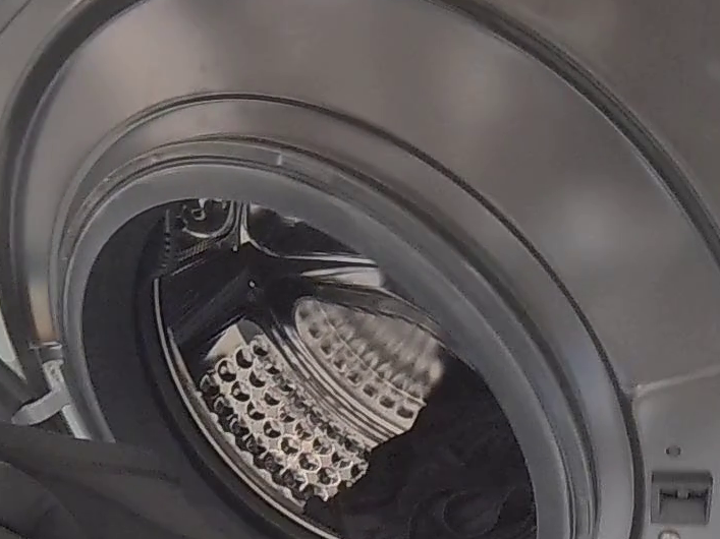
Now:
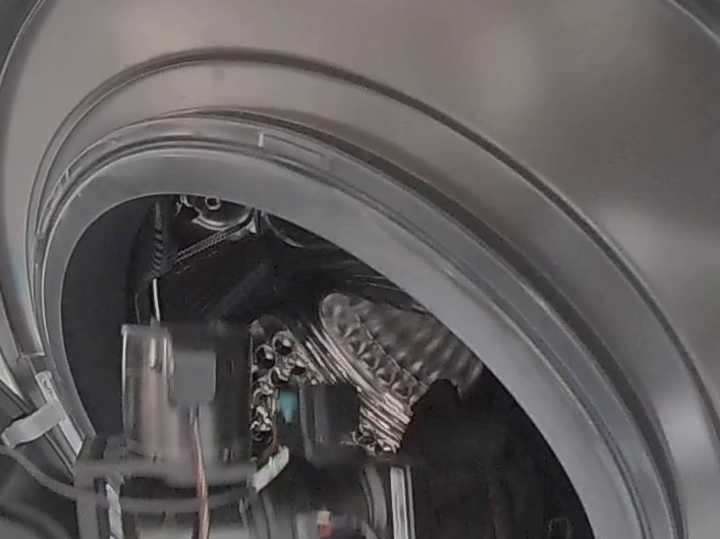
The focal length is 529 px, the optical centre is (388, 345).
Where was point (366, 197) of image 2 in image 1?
[350, 202]
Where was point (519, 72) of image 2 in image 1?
[454, 118]
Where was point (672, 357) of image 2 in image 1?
[566, 310]
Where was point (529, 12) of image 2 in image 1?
[459, 79]
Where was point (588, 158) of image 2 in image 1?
[499, 174]
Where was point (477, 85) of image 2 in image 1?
[426, 126]
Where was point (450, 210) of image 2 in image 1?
[409, 210]
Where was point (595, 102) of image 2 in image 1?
[502, 137]
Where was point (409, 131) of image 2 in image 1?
[381, 156]
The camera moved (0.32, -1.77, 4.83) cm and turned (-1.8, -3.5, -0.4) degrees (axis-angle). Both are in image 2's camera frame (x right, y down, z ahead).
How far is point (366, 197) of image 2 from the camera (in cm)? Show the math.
Match in image 1: (350, 202)
Lens distortion: small
Without the rotation = (350, 202) rotated by (1.8, 3.5, 0.4) degrees = (383, 184)
Shift in x = 383 - 366 = 17 px
Pixels from centre = 383 - 388 = -5 px
Depth = (focal length · move right - pixels from centre · move ahead) / shift = (529 · 0.32 - (-5) · 4.83) / 17 = (169.28 - (-24.15)) / 17 = 193.43 / 17 = 11.4 cm
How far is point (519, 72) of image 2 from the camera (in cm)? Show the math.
Match in image 1: (454, 118)
Lens distortion: too large to triangulate
Depth by eye ≈ 8.9 cm
